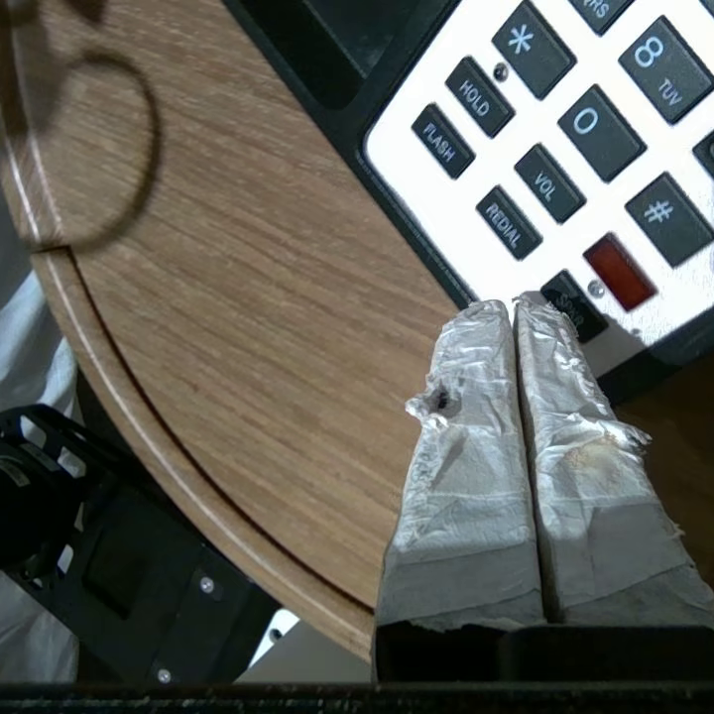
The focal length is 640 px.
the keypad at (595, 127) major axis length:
1.5 centimetres.
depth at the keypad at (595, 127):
11.6 centimetres.
